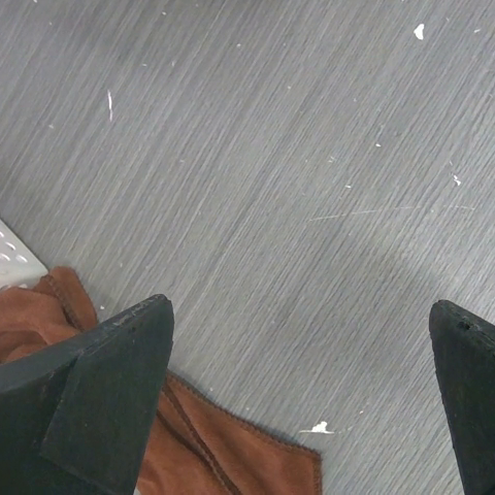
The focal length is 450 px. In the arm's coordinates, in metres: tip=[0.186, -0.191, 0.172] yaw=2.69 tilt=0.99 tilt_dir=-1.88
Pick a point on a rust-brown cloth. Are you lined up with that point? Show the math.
Rust-brown cloth: pixel (211, 454)
Where the gripper would land if lowered vertically: (354, 299)
Offset right in the image ≈ -0.097 m
Offset up in the image ≈ -0.105 m
Image right, in the arm's axes = (cos(yaw), sin(yaw)) = (cos(2.69), sin(2.69)) = (-0.900, 0.436)
Image up, in the arm's axes = (-sin(yaw), cos(yaw)) = (-0.436, -0.900)
Move = offset right · image right + offset up · image up = -0.097 · (-0.900, 0.436) + (-0.105) · (-0.436, -0.900) = (0.133, 0.052) m
Target = tip + move = (0.186, -0.191) + (0.133, 0.052) = (0.319, -0.139) m
Distance to move = √(0.133² + 0.052²) = 0.143 m
Lined up (within 0.02 m)? 0.143 ≥ 0.02, so no
